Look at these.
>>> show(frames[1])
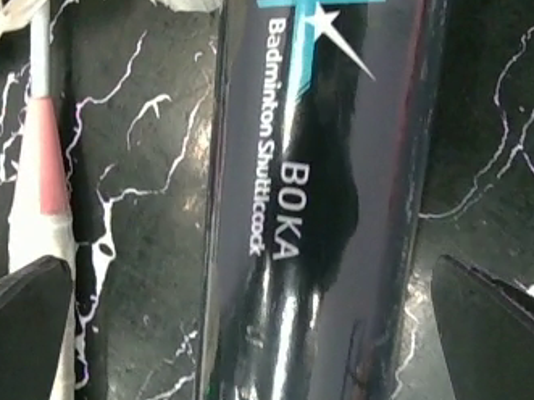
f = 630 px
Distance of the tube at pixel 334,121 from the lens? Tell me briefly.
Estimated at 16.0 centimetres.
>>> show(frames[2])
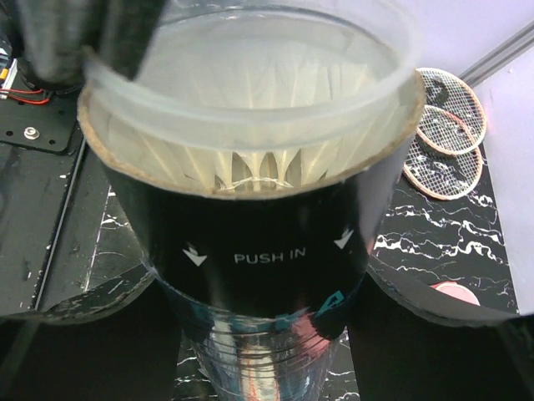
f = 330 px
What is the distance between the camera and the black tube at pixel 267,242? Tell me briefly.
Depth: 5.4 centimetres.
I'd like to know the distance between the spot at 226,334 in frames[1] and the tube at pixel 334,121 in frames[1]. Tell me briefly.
approx 7.1 centimetres
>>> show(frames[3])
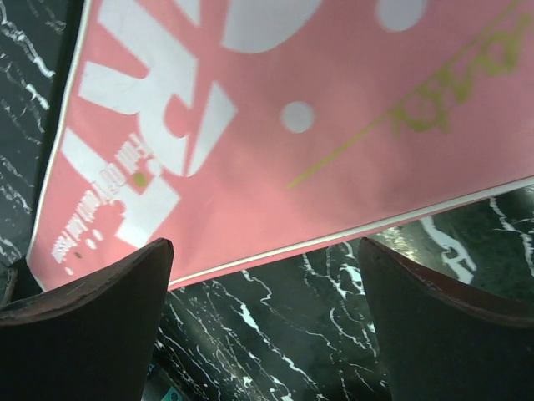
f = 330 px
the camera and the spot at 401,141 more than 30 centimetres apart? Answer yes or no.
No.
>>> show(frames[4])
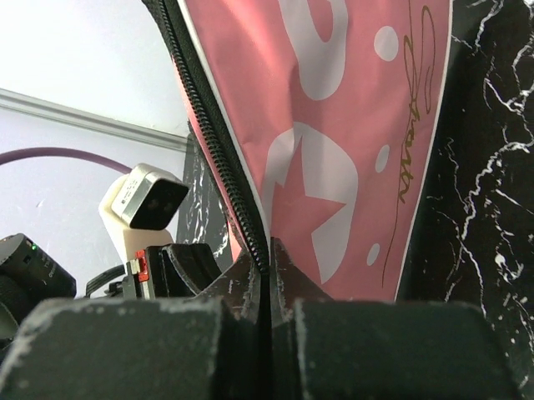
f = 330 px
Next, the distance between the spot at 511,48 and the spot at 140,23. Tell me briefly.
Roughly 43.2 centimetres.
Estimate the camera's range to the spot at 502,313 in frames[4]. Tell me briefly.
Somewhere near 22.0 centimetres.
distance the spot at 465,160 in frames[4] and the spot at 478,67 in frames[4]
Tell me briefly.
Roughly 7.6 centimetres in a straight line.
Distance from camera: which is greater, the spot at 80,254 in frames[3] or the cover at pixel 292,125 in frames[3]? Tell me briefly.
The spot at 80,254 in frames[3] is further away.
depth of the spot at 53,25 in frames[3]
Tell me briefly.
23.1 centimetres from the camera.
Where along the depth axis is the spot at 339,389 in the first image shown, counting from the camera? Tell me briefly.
Roughly 18.0 centimetres.
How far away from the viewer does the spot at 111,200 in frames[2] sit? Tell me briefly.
37.7 centimetres or so.
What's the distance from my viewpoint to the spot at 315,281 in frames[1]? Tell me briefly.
It's 17.1 centimetres away.
